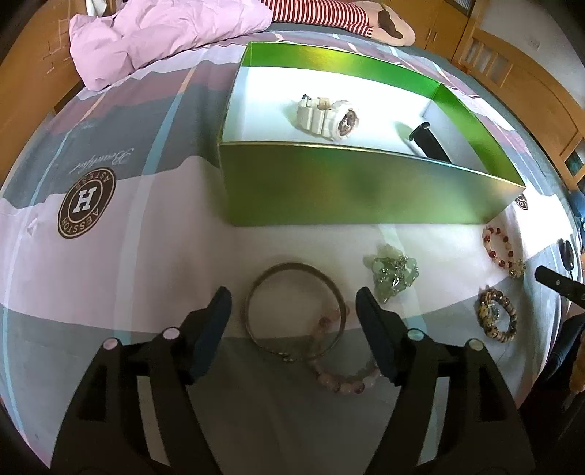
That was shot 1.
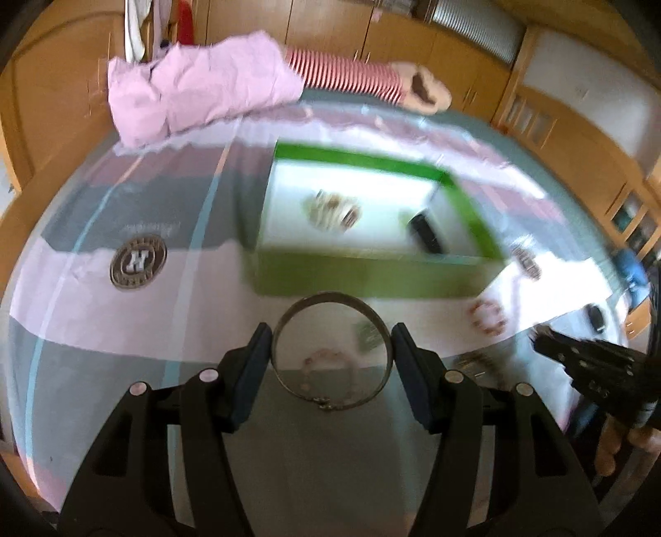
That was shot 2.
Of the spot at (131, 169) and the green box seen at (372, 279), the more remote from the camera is the spot at (131, 169).
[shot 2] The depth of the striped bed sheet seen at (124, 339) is 182 mm.
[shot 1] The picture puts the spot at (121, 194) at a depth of 155 mm.
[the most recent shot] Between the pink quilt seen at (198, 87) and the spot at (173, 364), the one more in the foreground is the spot at (173, 364).
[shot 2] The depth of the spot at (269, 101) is 575 mm.
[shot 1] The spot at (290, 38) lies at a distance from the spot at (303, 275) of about 622 mm.
